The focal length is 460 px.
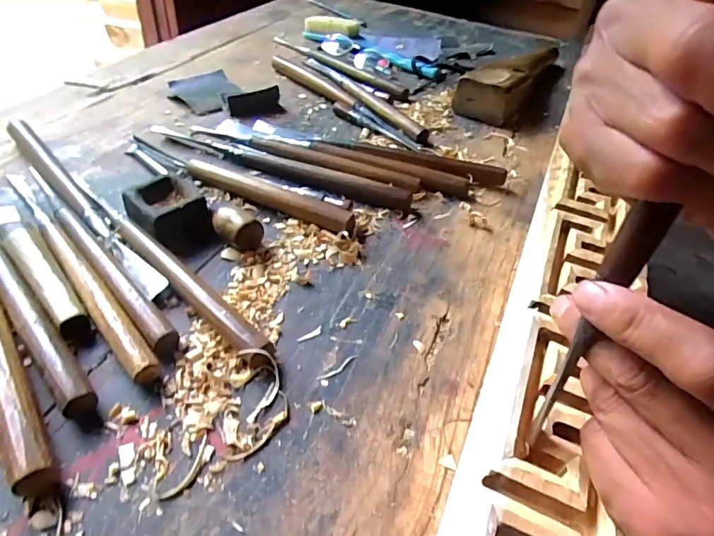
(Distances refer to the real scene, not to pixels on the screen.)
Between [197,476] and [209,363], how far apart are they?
0.217 feet

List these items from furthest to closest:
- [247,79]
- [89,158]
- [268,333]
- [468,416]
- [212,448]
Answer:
[247,79] → [89,158] → [268,333] → [468,416] → [212,448]

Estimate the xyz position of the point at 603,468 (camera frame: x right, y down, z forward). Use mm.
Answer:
(103, 84, 194)

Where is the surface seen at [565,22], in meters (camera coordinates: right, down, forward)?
(1.046, -1.226, 2.321)

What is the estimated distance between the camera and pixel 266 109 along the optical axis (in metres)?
0.521

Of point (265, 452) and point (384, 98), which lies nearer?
point (265, 452)

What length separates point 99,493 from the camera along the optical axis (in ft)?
0.719

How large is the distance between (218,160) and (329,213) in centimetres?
14.3

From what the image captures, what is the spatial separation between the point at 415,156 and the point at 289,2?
0.585m

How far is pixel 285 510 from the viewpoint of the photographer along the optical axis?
0.723 ft

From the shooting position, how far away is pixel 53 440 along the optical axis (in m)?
0.238

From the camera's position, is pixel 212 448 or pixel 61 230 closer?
pixel 212 448

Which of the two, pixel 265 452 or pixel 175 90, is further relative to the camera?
pixel 175 90

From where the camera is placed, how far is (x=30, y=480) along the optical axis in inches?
8.20

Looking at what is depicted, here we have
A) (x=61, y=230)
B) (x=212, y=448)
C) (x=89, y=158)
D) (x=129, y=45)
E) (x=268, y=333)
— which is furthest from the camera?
(x=129, y=45)

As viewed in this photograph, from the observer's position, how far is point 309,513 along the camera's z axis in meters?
0.219

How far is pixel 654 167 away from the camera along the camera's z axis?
143 mm

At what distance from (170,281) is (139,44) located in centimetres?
149.9

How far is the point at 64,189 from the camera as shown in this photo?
367 millimetres

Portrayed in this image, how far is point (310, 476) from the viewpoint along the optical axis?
0.759ft

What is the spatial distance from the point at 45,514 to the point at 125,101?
1.434 ft

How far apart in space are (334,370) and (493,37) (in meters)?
0.756

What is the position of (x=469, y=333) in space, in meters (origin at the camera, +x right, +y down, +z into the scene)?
(0.075, 0.044, 0.309)
